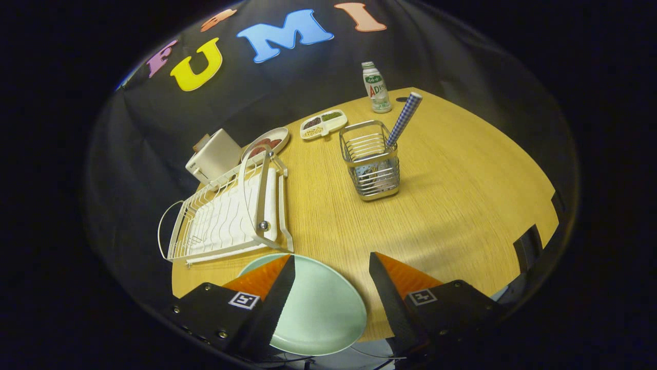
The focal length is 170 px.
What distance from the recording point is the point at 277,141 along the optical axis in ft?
1.724

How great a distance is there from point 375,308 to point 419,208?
0.549ft

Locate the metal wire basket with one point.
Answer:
(370,160)

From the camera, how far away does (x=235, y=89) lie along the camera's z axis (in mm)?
476

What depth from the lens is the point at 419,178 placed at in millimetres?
254

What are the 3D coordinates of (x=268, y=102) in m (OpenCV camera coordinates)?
(-0.269, -0.422, 0.565)

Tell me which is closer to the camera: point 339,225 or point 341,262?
point 341,262

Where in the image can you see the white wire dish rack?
[231,216]

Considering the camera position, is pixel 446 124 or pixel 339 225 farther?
pixel 446 124

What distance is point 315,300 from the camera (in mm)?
176

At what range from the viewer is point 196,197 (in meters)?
0.427

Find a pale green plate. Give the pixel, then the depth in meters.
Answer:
(320,308), 0.167 meters

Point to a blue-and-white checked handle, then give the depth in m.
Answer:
(405, 119), 0.150 m

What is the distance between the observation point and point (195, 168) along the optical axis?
39.6cm

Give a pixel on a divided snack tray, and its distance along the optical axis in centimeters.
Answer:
(323,124), 48.3 centimeters

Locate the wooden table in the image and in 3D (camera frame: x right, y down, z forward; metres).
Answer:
[462,195], at (0.197, 0.007, 0.202)

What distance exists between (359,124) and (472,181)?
0.715ft

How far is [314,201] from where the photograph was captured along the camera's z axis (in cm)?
30.4

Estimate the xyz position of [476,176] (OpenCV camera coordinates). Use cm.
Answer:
(24.3, -3.0, 20.8)

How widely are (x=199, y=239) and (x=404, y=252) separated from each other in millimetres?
522

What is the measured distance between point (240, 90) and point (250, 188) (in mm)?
498

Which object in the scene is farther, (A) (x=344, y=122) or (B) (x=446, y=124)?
(A) (x=344, y=122)

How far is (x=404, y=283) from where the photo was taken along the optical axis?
85mm
